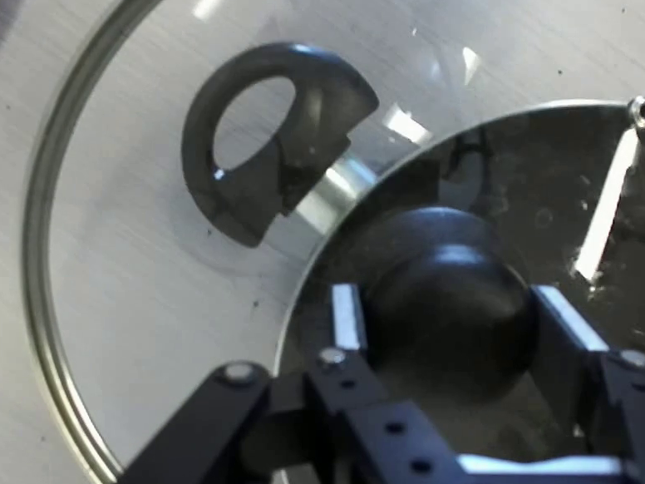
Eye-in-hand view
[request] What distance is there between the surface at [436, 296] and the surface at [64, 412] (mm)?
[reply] Somewhere around 135 mm.
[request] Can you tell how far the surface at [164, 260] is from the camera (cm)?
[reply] The camera is 35.9 cm from the surface at [164, 260].
